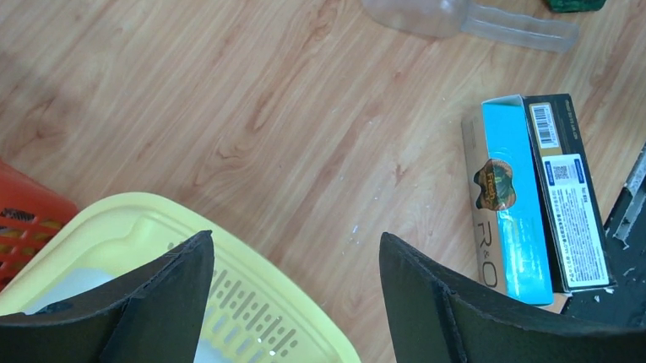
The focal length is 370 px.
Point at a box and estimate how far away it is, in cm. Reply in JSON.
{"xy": [537, 217], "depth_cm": 32.3}
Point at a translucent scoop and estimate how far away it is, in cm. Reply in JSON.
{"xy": [425, 13], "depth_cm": 40.0}
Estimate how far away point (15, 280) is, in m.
0.275
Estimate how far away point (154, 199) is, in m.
0.289
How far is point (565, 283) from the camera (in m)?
0.319
